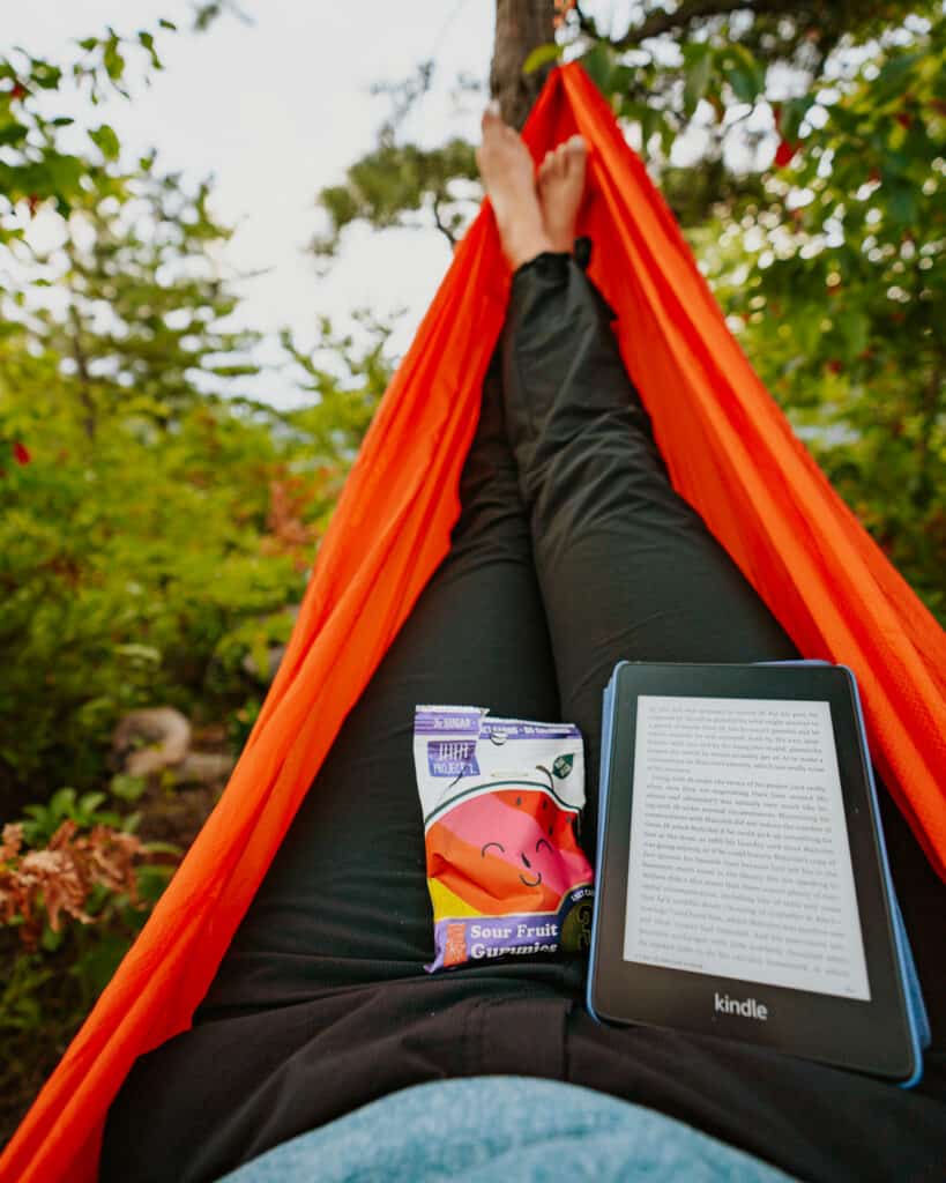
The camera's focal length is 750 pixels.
How far away does the foil snack package seen at [501, 834] sit from the point where this was shot?
Answer:
Approximately 0.340 m.
From this vantage point, how far off is the kindle e-reader seen at [751, 869]?
Answer:
Approximately 0.291 m.
How long would a straight line from the surface at [266, 760] to the surface at [697, 698] be?
Answer:
Approximately 0.195 m.
How far would I have to move to get from the kindle e-reader seen at [751, 869] to the kindle screen seen at [742, 846] in a straight line?
Answer:
Approximately 0.009 m.
I need the actual distance from the foil snack package seen at [501, 834] to the surface at [555, 381], not the on-screen one.
Answer:
Approximately 0.296 m.
